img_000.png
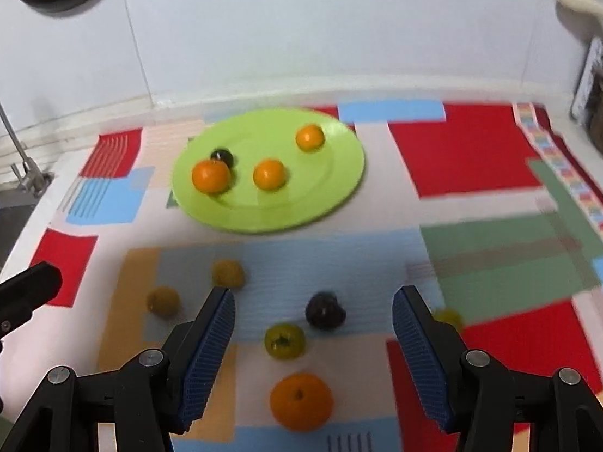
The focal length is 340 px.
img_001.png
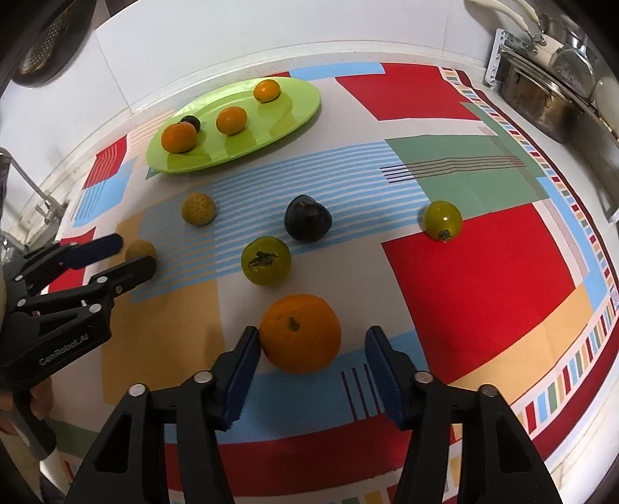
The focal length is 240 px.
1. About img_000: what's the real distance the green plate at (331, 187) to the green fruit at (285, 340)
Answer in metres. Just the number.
0.169
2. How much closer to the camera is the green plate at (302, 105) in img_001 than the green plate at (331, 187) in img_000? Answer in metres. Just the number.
0.120
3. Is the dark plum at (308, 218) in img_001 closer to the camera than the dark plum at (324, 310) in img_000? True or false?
true
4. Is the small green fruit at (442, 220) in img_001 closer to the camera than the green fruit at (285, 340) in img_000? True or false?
true
